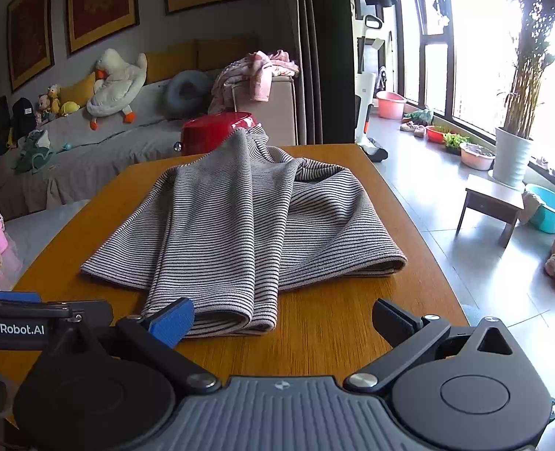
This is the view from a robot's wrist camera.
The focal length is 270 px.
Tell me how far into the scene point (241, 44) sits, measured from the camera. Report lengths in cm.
148.4 cm from the camera.
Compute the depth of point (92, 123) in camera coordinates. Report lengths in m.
1.508 m from the camera.
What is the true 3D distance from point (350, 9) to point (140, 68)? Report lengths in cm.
That's roughly 136.7 cm.
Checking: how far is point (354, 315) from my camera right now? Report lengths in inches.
Roughly 7.8 in from the viewpoint.
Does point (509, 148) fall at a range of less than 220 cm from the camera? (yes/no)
Yes.
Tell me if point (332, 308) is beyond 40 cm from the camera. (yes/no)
No.
